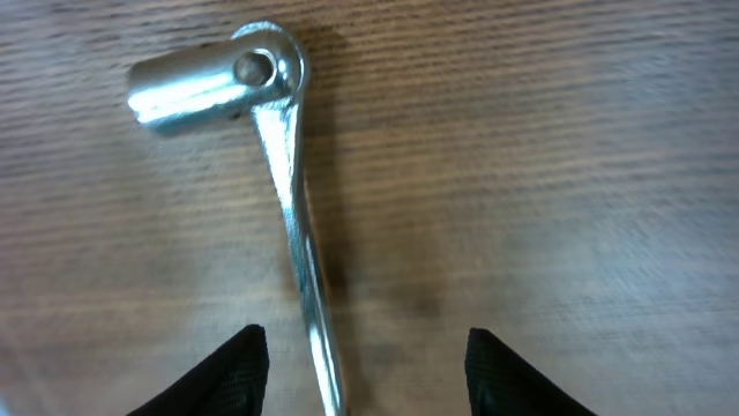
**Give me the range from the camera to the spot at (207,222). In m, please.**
0.102 metres

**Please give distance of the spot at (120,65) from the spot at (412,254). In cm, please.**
8.6 centimetres

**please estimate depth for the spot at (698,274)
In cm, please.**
10.1 centimetres

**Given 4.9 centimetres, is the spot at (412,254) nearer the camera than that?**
no

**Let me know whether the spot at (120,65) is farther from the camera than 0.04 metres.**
yes

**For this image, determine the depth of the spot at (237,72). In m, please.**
0.074 metres

